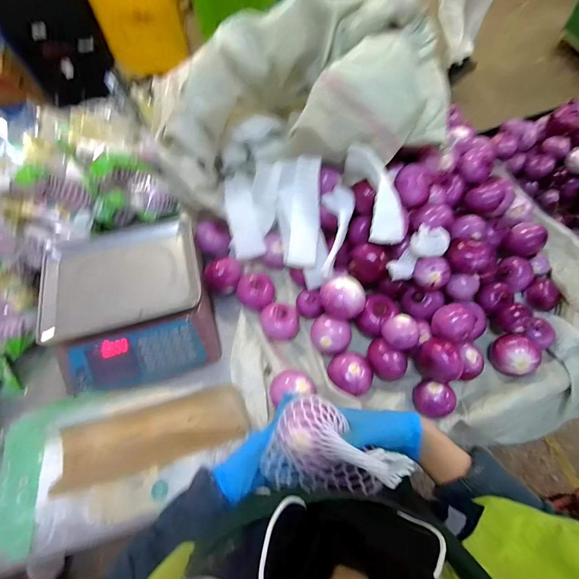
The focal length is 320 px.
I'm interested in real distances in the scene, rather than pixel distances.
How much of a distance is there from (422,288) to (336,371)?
27.1 centimetres

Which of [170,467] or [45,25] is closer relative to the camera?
[170,467]

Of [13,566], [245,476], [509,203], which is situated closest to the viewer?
[245,476]

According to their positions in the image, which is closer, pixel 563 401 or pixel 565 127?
pixel 563 401

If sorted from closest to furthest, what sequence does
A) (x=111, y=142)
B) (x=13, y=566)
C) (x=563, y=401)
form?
(x=13, y=566) → (x=563, y=401) → (x=111, y=142)

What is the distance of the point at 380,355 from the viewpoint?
654mm

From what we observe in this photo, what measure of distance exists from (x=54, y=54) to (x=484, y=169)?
2300 mm

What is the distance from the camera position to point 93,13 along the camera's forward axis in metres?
1.730

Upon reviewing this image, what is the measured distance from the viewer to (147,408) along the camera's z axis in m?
0.665

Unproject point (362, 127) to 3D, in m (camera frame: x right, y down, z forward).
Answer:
(0.141, -0.314, 0.622)

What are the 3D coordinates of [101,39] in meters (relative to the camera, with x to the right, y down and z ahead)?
(-1.067, -1.412, 1.826)

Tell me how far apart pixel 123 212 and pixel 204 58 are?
45.4 centimetres

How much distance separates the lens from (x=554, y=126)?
1054 millimetres

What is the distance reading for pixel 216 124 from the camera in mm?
758

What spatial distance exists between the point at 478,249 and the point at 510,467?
4.316 ft

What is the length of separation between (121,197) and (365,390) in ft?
2.655

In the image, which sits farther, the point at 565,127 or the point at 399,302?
the point at 565,127

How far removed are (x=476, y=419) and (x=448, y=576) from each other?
46.9cm

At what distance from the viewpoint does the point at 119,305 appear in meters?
0.690

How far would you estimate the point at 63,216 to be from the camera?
808 millimetres

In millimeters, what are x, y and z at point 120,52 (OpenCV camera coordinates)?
(-989, -1385, 1887)

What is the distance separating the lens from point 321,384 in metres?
0.662

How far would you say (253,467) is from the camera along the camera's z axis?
1.374ft
